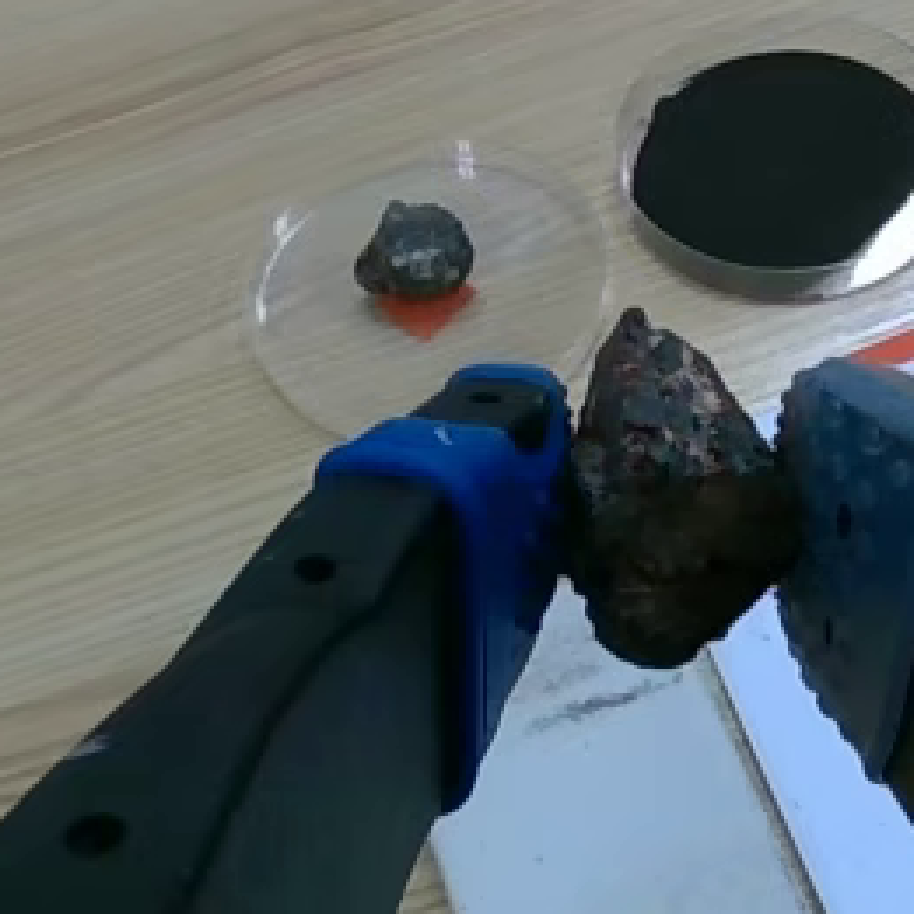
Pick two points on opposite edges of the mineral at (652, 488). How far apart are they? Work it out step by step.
Actual span ≈ 2.3 cm
Endpoints: (567, 552), (750, 416)
Apparent span = √((750 − 567)² + (552 − 416)²) = 228 px
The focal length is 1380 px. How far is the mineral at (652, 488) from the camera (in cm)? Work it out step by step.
Distance from the camera = focal length × actual span / apparent span = 1380 × 2.3 / 228 = 13.9 cm
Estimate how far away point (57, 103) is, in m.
0.40
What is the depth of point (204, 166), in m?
0.38
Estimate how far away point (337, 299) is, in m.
0.35
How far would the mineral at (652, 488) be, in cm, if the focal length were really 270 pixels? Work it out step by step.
Distance from the camera = focal length × actual span / apparent span = 270 × 2.3 / 228 = 2.7 cm
